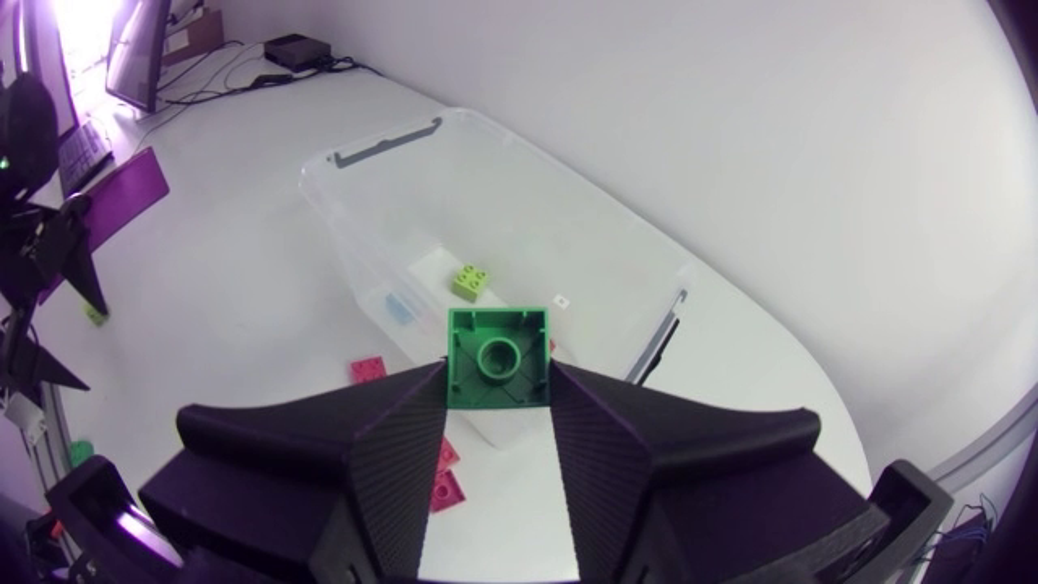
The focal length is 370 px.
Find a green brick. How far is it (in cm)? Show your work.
Position in the image: (498, 357)
Opposite edges: (448, 358), (549, 358)
Size in the image = 549 − 448 = 101 px
True size ≈ 3.0 cm
Distance = focal length × true size / size in the image = 370 × 3.0 / 101 = 11.0 cm
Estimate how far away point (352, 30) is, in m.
0.76
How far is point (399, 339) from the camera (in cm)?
35.0
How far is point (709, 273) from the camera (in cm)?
55.5
